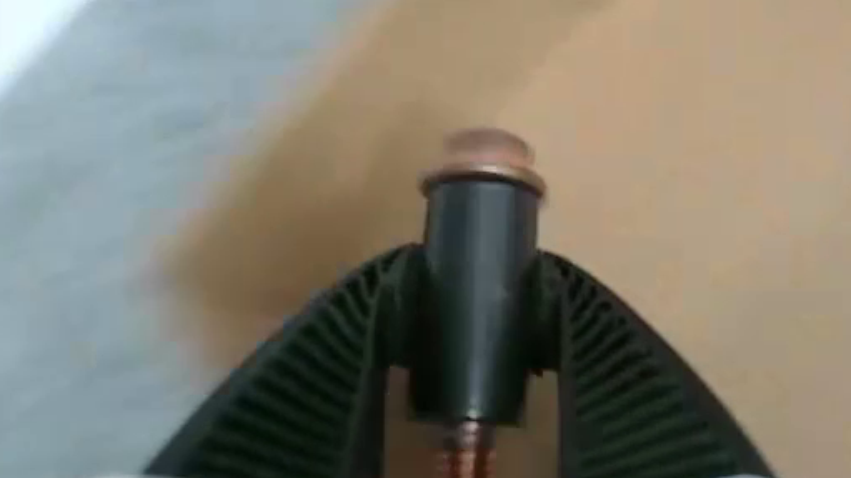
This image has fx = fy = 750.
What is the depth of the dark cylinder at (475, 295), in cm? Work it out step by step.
Real size ≈ 3.8 cm
Edge pixels: (467, 420), (484, 165)
Size in pixels = sqrt((484 - 467)^2 + (420 - 165)^2) = 256 px
Depth = focal length * real size / size in pixels = 750 * 3.8 / 256 = 11.1 cm
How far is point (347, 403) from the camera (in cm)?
8.9
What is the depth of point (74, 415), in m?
0.213
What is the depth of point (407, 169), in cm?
16.9
